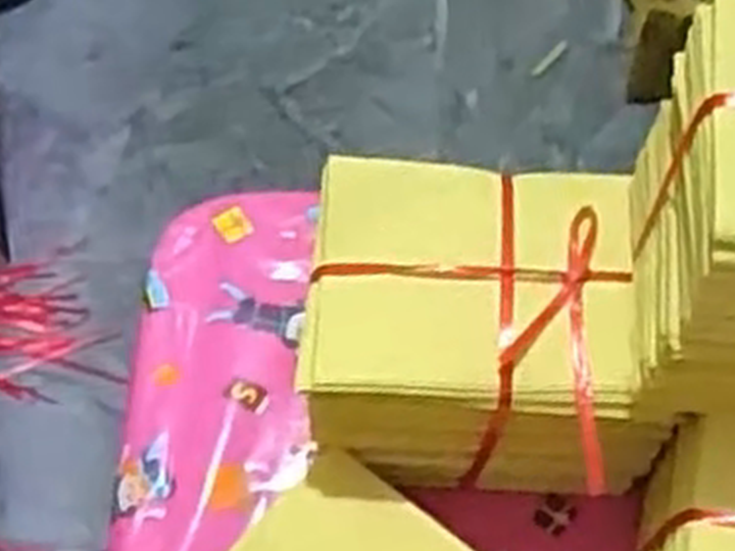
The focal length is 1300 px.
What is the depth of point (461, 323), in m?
0.562
